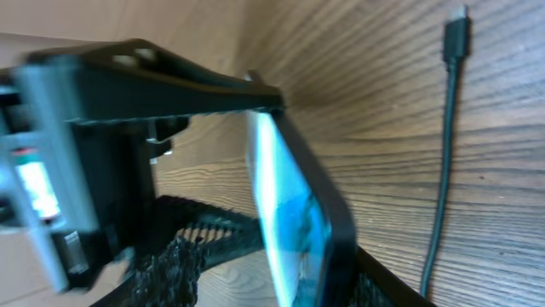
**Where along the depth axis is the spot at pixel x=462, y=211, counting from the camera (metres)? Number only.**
0.162

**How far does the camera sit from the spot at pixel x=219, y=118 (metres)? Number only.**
0.365

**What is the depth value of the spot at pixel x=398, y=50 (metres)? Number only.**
0.174

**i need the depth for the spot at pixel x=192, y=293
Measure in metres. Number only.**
0.089

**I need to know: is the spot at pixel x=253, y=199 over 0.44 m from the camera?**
no

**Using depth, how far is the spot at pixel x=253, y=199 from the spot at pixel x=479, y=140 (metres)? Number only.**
0.237

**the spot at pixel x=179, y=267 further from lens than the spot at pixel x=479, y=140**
no

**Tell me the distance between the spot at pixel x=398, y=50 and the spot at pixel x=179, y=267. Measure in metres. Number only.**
0.174

